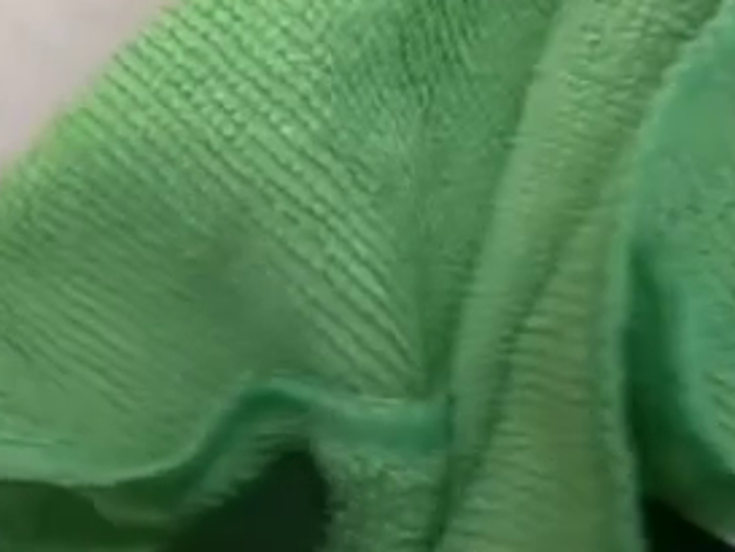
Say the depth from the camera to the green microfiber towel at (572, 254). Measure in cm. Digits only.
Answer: 9.0
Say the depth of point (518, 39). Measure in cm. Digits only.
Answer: 10.0
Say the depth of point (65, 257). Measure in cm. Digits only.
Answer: 9.2
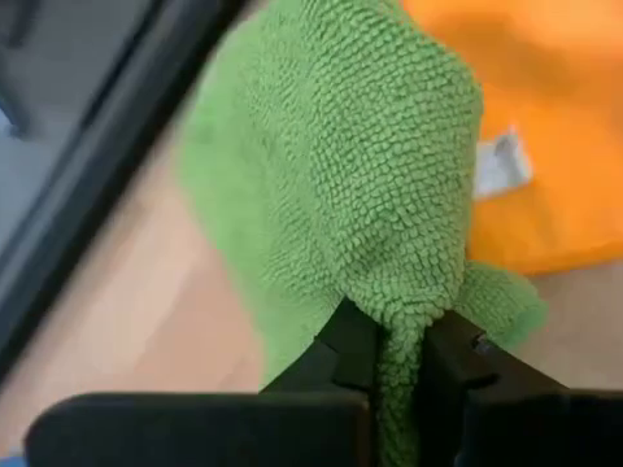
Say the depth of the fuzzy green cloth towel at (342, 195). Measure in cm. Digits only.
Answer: 9.7
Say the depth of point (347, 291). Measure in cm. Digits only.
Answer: 9.5
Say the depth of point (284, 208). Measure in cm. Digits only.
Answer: 12.9
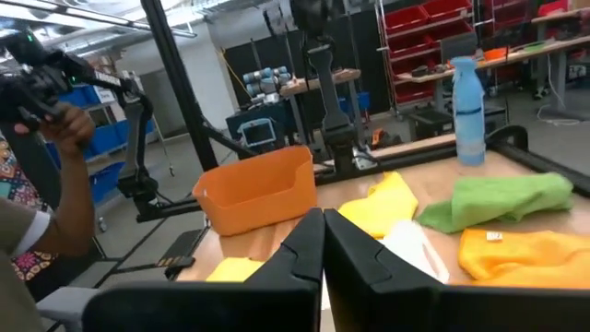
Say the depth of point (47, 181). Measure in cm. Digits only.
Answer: 235.9
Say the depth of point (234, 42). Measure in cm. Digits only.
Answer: 474.7
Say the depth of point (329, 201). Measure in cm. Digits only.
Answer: 69.8
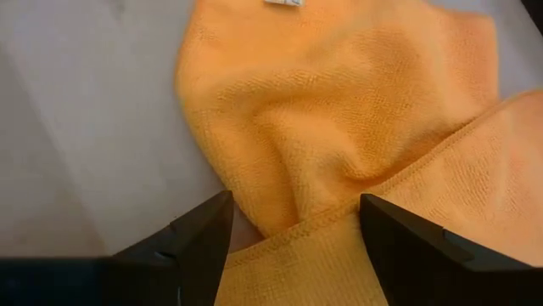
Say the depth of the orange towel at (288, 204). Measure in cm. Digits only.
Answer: 12.3
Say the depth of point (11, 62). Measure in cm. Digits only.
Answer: 11.6
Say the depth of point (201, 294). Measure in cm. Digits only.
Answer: 7.2
